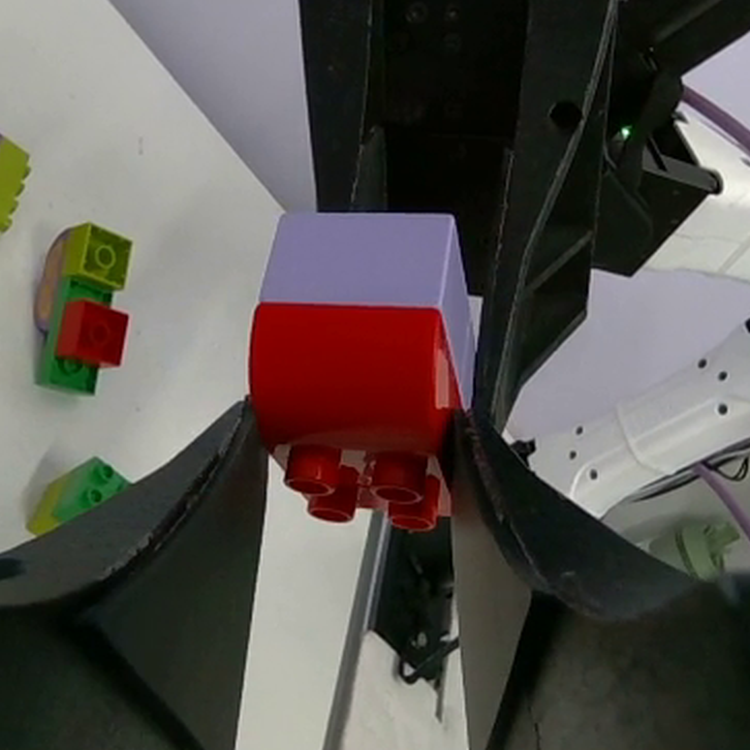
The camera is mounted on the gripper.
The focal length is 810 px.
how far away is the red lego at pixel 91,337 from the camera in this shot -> 44.9 cm
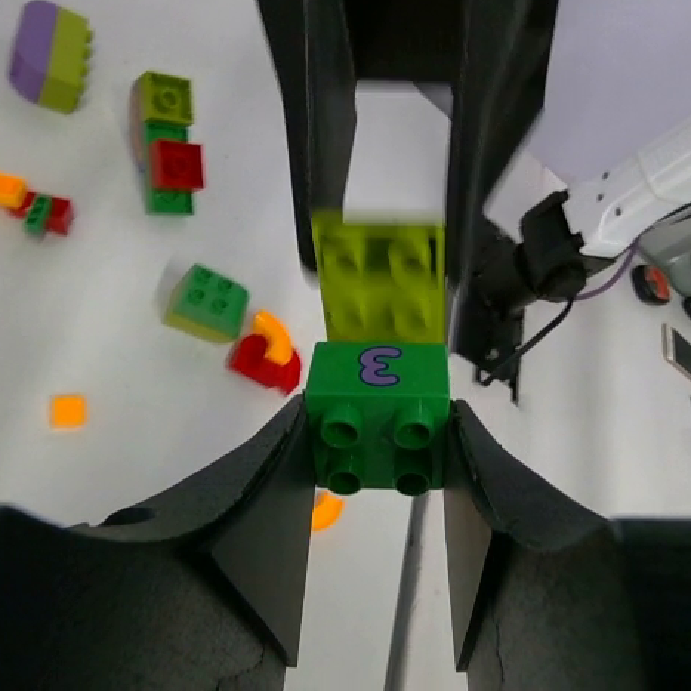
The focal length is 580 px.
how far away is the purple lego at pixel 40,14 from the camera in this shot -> 38.3 cm
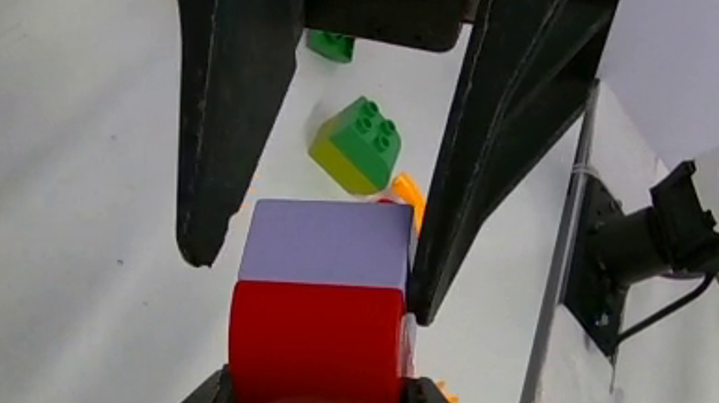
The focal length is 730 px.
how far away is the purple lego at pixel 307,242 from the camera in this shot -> 13.8 cm
